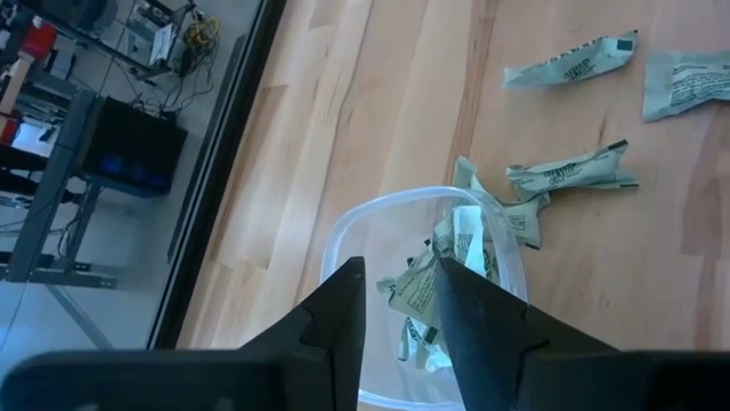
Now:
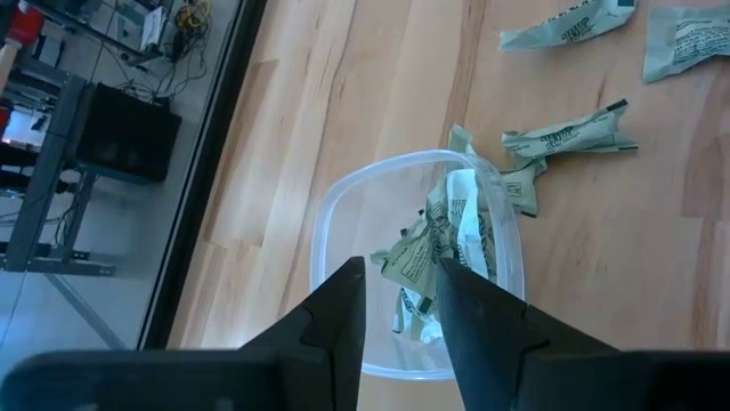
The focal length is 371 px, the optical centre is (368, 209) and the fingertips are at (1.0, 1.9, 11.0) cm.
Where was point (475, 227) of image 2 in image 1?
[481, 263]
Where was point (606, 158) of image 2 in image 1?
[607, 194]
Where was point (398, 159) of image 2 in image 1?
[405, 193]
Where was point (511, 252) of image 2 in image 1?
[515, 282]
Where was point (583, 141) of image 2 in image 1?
[585, 177]
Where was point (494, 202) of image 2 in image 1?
[497, 233]
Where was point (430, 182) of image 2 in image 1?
[436, 212]
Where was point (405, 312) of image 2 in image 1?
[410, 340]
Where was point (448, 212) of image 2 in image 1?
[455, 246]
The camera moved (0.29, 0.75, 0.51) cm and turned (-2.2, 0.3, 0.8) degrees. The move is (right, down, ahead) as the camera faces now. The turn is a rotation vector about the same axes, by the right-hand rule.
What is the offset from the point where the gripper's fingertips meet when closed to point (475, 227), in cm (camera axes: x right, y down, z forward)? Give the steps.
In image 1: (481, 263)
Lens distortion: small
With the camera's turn undone = (481, 263) rotated by (2.2, -0.3, -0.8) degrees = (479, 247)
Parallax in y = 247 - 227 = 20 px
Pixels from centre = 247 - 209 = 38 px
Depth = (focal length * move down - pixels from centre * move ahead) / parallax = (371 * 0.75 - 38 * 0.51) / 20 = (278.25 - 19.38) / 20 = 258.87 / 20 = 12.9 cm
Right of the camera = (x - centre x) * depth / focal length = (475 - 368) * 12.9 / 371 = 3.7 cm
Down from the camera = (y - centre y) * depth / focal length = (227 - 209) * 12.9 / 371 = 0.6 cm
From the fingertips = (right, down, depth) - fingertips = (3.7, 0.6, 12.9) - (1.0, 1.9, 11.0) = (2.7, -1.3, 1.9) cm
Between the fingers? no
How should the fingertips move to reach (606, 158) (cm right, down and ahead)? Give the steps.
In image 1: (607, 194)
Lens distortion: small
With the camera's turn undone = (607, 194) rotated by (2.2, -0.3, -0.8) degrees = (605, 176)
Parallax in y = 176 - 158 = 18 px
Pixels from centre = 176 - 209 = -33 px
Depth = (focal length * move down - pixels from centre * move ahead) / parallax = (371 * 0.75 - (-33) * 0.51) / 18 = (278.25 - (-16.83)) / 18 = 295.08 / 18 = 16.4 cm
Right of the camera ≈ 10.7 cm
Down from the camera ≈ -2.3 cm
From the fingertips = (right, down, depth) - fingertips = (10.7, -2.3, 16.4) - (1.0, 1.9, 11.0) = (9.7, -4.2, 5.4) cm
Between the fingers? no
